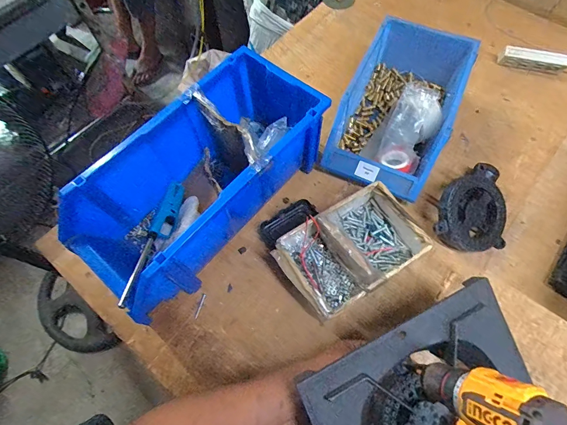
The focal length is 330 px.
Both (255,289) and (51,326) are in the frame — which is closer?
(255,289)

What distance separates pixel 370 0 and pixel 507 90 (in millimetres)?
413

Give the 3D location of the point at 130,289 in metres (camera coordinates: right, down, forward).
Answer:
(-0.221, 0.112, 0.476)

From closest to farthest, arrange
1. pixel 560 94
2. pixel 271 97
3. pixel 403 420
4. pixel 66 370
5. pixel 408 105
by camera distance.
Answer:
1. pixel 403 420
2. pixel 408 105
3. pixel 271 97
4. pixel 560 94
5. pixel 66 370

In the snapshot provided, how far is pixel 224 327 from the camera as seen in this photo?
1.846 ft

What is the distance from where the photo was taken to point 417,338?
0.422m

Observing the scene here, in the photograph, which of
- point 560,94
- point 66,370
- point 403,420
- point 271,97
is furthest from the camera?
point 66,370

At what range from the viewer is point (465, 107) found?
749mm

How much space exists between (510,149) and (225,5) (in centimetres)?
127.3

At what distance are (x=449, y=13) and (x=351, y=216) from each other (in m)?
0.667

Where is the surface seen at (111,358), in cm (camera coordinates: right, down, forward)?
(-65.7, 55.9, 125.7)

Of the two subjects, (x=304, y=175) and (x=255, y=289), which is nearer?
(x=255, y=289)

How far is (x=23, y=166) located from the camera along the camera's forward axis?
1378 millimetres

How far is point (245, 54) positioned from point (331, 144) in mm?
230

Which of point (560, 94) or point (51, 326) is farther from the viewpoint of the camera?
point (51, 326)

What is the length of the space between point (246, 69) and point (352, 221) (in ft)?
1.153

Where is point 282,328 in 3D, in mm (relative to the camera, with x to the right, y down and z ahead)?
(-2, 199, 564)

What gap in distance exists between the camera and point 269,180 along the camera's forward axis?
565 mm

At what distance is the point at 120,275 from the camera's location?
603 millimetres

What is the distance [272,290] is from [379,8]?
767 millimetres

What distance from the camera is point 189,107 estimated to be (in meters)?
0.554

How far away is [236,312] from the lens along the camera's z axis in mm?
575

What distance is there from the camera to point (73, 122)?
145.3 centimetres
